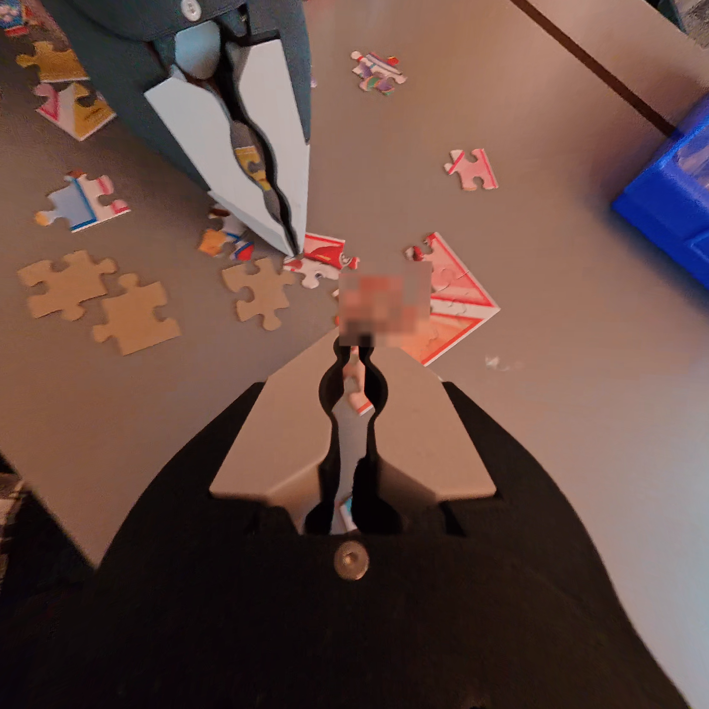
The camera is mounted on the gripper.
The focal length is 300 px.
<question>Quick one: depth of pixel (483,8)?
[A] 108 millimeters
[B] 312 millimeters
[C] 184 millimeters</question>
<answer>B</answer>
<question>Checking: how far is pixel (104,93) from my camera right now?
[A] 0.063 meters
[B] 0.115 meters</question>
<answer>B</answer>
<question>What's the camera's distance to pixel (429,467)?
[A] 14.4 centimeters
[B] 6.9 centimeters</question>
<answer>B</answer>
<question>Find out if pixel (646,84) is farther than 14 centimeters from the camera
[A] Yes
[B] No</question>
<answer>A</answer>
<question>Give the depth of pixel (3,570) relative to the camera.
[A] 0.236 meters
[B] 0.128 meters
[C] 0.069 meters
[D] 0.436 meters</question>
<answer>A</answer>
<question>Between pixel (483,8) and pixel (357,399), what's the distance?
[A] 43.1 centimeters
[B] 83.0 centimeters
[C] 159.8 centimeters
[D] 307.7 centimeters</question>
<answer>A</answer>
